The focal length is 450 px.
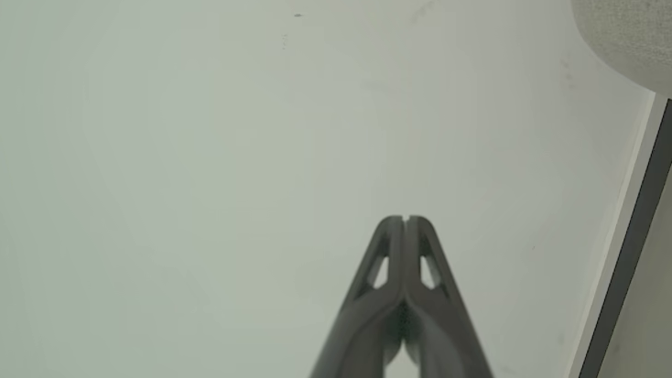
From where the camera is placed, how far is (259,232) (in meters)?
0.746

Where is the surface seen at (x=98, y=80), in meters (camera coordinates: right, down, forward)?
(-0.328, -0.152, 0.679)

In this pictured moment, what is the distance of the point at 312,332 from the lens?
31.91 inches

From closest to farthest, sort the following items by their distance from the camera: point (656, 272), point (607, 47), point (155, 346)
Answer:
1. point (607, 47)
2. point (656, 272)
3. point (155, 346)

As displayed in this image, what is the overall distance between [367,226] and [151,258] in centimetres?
35.9

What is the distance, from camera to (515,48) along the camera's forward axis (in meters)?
0.597

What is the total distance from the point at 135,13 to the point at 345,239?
431mm

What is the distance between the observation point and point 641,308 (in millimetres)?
695

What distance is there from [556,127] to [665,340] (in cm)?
39.2

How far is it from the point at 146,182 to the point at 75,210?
12.9 cm

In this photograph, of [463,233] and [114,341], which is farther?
[114,341]

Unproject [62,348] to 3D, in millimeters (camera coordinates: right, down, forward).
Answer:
(-491, 289, 871)

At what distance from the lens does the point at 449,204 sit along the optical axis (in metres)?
0.694

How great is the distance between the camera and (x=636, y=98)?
602 mm

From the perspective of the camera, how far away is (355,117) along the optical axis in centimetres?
65.9

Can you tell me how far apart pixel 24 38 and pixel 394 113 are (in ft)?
1.676

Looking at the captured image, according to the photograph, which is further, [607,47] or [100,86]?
[100,86]

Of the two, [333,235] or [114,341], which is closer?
[333,235]

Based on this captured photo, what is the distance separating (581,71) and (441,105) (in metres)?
0.209

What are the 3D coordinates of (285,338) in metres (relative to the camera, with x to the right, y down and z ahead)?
(-0.092, 0.270, 0.823)

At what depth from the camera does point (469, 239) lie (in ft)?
2.342

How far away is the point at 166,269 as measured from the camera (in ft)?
2.589

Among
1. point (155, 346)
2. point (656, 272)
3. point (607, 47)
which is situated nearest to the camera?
point (607, 47)
